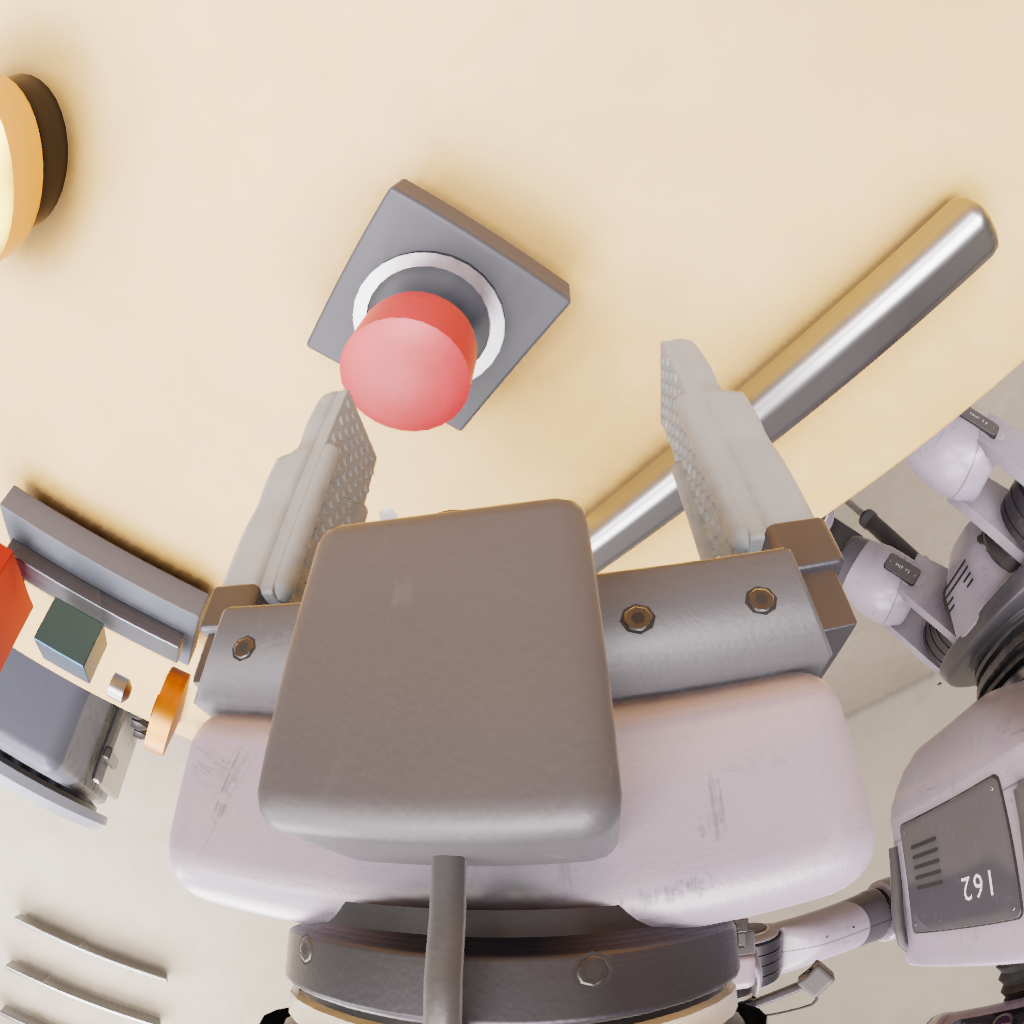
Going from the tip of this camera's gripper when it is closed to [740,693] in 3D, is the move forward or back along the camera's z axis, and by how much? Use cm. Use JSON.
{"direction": "back", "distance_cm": 9.6}

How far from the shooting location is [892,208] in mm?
180

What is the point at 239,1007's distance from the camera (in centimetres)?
253.1

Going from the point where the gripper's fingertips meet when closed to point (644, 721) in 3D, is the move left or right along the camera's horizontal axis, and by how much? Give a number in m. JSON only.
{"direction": "right", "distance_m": 0.017}

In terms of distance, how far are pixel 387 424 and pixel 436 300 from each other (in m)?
0.052

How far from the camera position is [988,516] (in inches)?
19.19

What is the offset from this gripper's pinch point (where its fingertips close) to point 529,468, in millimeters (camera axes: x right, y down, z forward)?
(12, 7, 169)

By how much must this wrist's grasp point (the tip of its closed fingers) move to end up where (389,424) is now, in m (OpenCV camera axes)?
(-0.047, -0.001, 0.047)

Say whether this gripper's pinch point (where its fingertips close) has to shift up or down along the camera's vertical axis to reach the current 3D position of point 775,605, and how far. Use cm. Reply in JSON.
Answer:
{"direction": "down", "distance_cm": 4.6}

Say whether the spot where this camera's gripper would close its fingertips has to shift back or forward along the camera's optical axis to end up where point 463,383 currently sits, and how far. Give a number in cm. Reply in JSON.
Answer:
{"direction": "forward", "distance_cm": 3.2}

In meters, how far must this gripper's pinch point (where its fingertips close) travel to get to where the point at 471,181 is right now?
0.123

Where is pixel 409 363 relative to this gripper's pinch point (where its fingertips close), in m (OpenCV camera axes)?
(-0.035, -0.019, 0.024)

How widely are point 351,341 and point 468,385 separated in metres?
0.046

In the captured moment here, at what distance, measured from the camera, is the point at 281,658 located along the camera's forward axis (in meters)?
0.073

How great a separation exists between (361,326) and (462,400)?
0.046 m

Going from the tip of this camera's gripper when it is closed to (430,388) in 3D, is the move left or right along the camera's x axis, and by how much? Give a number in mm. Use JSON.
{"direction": "left", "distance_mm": 28}

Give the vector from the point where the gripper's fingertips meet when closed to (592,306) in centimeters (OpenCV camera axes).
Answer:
(4.1, -6.7, 8.9)

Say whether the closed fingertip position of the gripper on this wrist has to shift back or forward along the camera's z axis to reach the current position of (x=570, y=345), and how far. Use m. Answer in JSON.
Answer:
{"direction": "forward", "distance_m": 0.106}

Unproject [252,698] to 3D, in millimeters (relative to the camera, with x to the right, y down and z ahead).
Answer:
(-39, 28, 69)

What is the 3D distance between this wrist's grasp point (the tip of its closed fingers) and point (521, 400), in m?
0.136
